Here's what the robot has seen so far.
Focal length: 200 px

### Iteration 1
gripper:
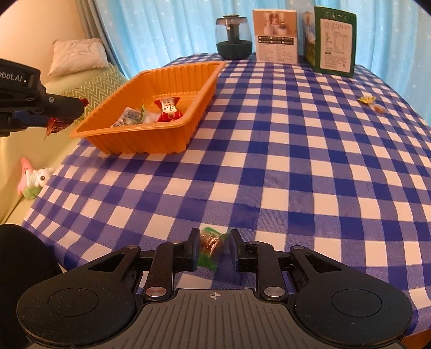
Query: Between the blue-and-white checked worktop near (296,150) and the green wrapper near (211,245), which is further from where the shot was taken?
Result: blue-and-white checked worktop

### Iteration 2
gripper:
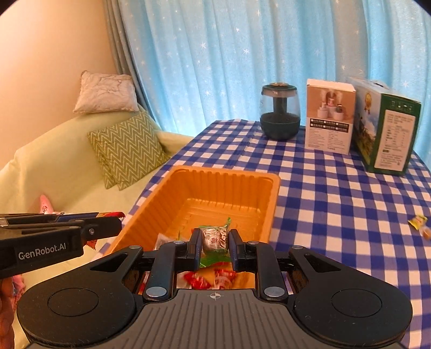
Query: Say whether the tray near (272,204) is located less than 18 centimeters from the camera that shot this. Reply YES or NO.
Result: NO.
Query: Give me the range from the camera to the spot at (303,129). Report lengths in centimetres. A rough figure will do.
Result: 62

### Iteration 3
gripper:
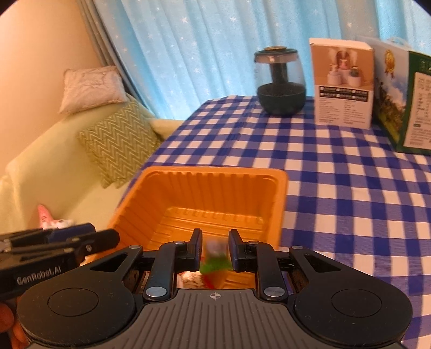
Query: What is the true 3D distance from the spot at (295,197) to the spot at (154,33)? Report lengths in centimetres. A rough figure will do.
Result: 107
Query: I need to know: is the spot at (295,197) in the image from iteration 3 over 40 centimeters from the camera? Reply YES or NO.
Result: NO.
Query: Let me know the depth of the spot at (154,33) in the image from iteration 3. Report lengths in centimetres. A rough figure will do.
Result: 80

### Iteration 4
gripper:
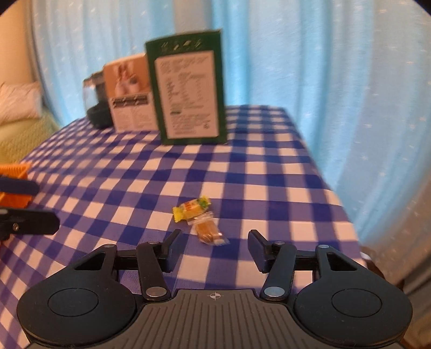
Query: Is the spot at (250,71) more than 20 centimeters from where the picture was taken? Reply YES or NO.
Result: YES.
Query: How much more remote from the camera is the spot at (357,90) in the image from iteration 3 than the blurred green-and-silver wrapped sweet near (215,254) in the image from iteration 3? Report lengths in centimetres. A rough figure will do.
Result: 17
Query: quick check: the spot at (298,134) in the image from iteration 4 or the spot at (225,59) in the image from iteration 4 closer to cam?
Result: spot at (298,134) in the image from iteration 4
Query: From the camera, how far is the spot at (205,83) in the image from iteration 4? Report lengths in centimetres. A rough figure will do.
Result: 30
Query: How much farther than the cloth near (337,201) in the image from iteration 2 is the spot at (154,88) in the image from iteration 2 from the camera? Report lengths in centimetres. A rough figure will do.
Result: 87
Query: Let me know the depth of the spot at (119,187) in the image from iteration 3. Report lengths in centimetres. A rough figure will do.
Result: 102
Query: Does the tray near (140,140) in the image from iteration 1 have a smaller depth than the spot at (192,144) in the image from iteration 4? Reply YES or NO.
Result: YES.
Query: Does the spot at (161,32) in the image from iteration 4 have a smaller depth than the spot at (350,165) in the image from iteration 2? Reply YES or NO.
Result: NO.
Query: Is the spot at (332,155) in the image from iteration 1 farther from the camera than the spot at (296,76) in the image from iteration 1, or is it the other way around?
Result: spot at (296,76) in the image from iteration 1
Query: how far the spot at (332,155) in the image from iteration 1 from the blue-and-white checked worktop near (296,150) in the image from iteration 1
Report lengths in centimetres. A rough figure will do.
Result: 5
